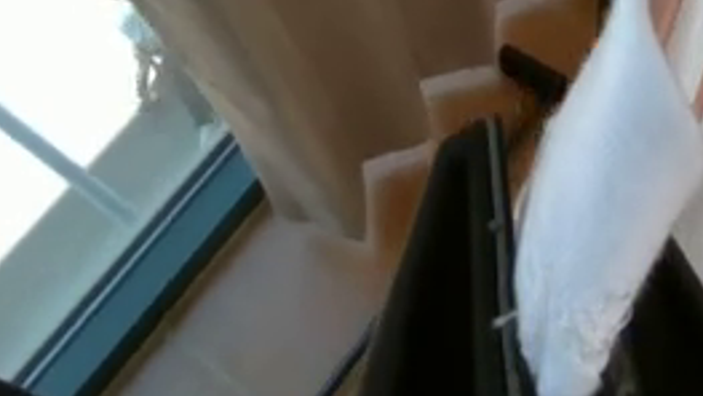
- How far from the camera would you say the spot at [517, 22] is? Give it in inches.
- ~59.9 in
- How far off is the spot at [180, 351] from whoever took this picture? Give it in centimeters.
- ~143.4 cm
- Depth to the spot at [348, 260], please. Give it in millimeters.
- ~1426 mm
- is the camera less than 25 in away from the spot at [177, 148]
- nope
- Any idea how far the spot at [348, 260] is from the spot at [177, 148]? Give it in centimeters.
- ~32.3 cm
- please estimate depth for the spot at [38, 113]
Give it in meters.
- ~1.149 m
